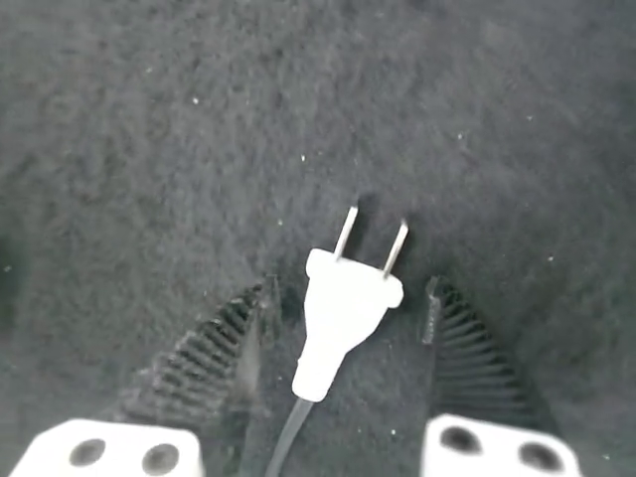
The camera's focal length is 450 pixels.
Is the gap between the camera and point (x=512, y=211) smaller than 60mm? Yes or no?
No.
Depth reading at the plug located at (x=343, y=317)?
Roughly 116mm.
Estimate depth: point (x=141, y=171).
Roughly 113mm.
Which would the camera see as farther away: point (x=573, y=385) or point (x=193, y=349)?
Point (x=573, y=385).
